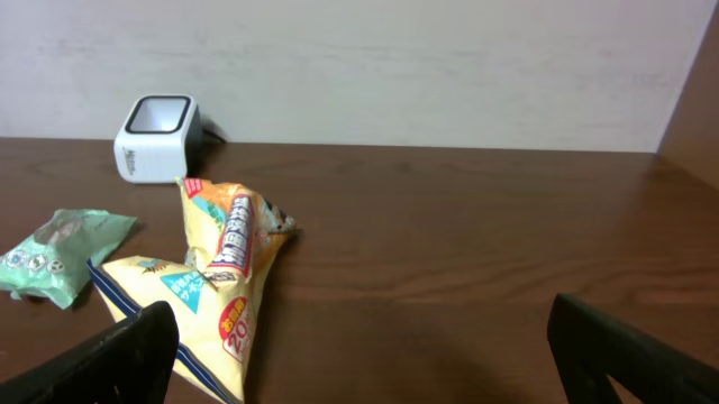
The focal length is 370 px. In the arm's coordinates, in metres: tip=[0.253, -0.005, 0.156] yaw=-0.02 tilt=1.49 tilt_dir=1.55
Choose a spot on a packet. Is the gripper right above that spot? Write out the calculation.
Packet: pixel (43, 271)
Where the gripper would land: below the image
Error right in the image ~ -0.249 m
Error up in the image ~ 0.158 m
Image right, in the arm's axes = (cos(yaw), sin(yaw)) = (cos(-0.02), sin(-0.02)) = (1.000, -0.020)
Image up, in the arm's axes = (-sin(yaw), cos(yaw)) = (0.020, 1.000)
Move = error right * image right + error up * image up = -0.249 * (1.000, -0.020) + 0.158 * (0.020, 1.000) = (-0.246, 0.163) m
Goal = tip + move = (0.253, -0.005) + (-0.246, 0.163) = (0.007, 0.158) m
Length of the move = sqrt((-0.246)**2 + 0.163**2) = 0.295 m
Lined up (within 0.02 m)? 0.295 >= 0.02, so no
